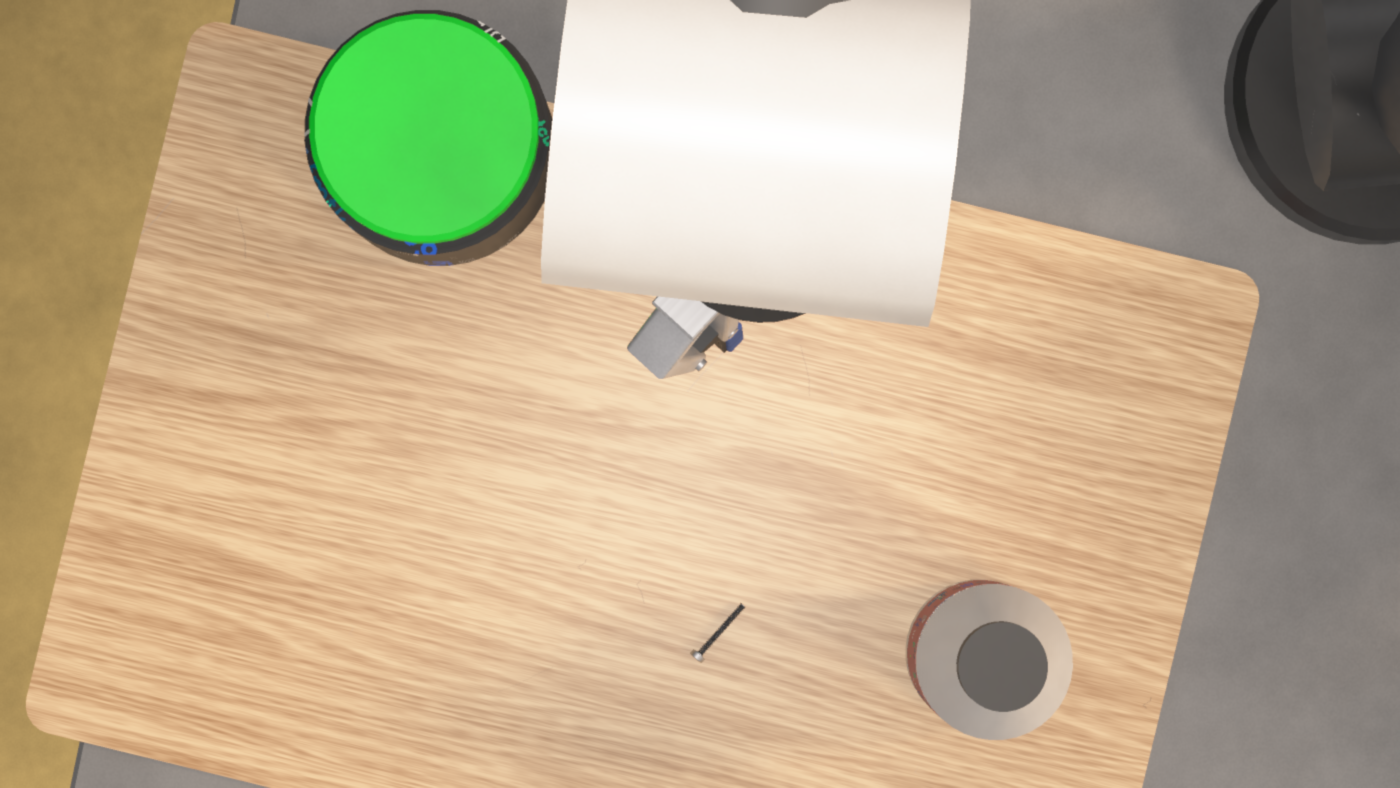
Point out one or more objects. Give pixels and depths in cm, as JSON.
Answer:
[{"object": "bottle", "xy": [989, 659], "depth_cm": 147.5}, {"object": "bolt", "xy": [720, 630], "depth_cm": 160.3}]

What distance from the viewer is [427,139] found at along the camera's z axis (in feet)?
4.938

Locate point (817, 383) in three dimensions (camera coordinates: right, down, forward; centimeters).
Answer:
(4.3, -0.4, 160.8)

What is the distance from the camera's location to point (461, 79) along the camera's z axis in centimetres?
150.6

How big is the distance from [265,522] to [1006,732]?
289 mm

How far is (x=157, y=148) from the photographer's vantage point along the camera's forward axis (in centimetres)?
255.9

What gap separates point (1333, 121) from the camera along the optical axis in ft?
4.635

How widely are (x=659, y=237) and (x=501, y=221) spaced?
0.317 metres

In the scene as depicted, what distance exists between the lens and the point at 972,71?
1.613 metres

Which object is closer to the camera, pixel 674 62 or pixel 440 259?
pixel 674 62

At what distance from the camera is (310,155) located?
1.524 m

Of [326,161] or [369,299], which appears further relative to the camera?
[369,299]

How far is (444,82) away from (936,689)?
267 millimetres

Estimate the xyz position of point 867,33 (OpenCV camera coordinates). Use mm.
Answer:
(46, -98, 1204)

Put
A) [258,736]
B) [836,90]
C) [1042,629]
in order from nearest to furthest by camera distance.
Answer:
1. [836,90]
2. [1042,629]
3. [258,736]

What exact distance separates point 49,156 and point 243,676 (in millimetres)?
1005

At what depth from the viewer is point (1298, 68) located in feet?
4.847

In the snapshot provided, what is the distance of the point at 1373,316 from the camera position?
1611 millimetres
